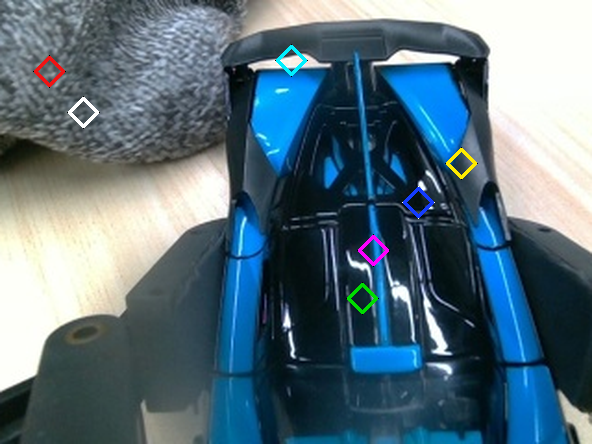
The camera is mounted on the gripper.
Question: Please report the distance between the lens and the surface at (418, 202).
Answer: 7.6 cm

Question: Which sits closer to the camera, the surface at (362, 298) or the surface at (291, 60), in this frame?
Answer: the surface at (362, 298)

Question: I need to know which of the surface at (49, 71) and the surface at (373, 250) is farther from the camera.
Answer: the surface at (49, 71)

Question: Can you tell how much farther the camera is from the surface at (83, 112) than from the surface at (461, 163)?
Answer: 4.0 cm

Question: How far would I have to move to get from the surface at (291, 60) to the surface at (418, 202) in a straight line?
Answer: 4.7 cm

